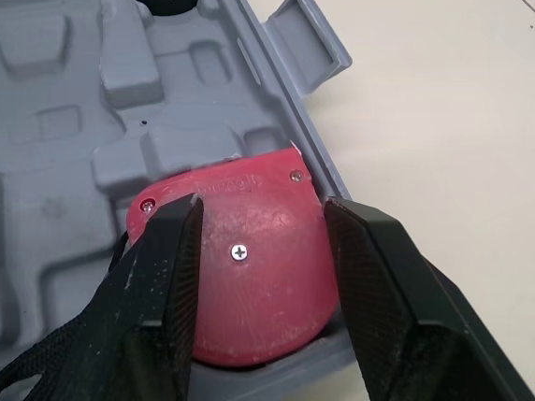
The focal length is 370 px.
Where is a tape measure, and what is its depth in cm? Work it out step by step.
Location: (251, 234)
Endpoints: (206, 169), (273, 358)
Apparent span = √((273 − 206)² + (358 − 169)²) = 201 px
Physical span ≈ 5.5 cm
Depth = focal length × physical span / apparent span = 370 × 5.5 / 201 = 10.1 cm
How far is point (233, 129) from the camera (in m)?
0.137
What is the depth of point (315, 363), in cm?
9.0
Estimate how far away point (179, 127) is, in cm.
13.4
